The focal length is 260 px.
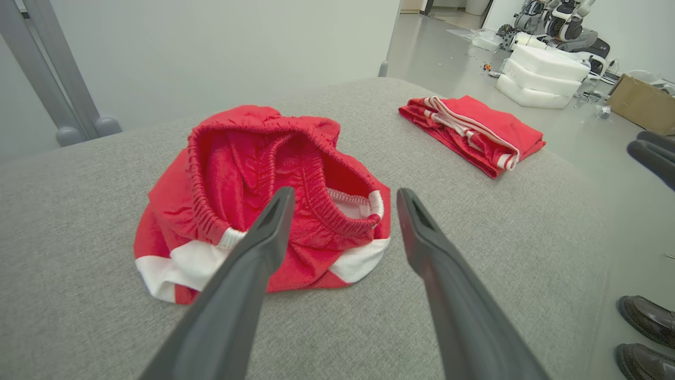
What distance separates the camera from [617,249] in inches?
10.89

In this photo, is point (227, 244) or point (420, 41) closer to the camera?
point (227, 244)

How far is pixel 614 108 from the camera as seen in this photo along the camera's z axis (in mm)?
1734

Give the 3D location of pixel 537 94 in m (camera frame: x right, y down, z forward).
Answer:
(1.246, -0.542, 1.566)

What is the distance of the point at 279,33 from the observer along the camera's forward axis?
0.680 meters

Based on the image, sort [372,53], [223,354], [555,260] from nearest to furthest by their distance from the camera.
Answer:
[223,354], [555,260], [372,53]

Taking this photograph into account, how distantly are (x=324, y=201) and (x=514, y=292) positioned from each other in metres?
0.184

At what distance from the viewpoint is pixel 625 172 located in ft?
3.864

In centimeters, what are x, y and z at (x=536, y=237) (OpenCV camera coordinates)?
(20.8, 5.9, 26.3)

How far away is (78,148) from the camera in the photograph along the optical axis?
10.44 inches

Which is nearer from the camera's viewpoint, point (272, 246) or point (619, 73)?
point (272, 246)

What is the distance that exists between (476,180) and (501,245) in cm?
9.1

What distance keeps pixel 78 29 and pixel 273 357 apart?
61.3 centimetres

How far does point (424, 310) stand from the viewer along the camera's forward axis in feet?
0.602

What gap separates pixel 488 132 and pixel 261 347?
33.8cm

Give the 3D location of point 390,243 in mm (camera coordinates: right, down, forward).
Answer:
(45, 52, 217)

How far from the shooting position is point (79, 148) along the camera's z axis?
0.871 ft

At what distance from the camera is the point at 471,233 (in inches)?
9.67

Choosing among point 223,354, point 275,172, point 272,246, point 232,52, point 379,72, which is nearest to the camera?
point 223,354

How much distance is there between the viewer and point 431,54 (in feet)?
7.792

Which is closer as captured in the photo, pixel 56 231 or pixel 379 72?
pixel 56 231

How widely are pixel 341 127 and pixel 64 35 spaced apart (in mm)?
509

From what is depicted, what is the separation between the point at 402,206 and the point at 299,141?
0.093 meters
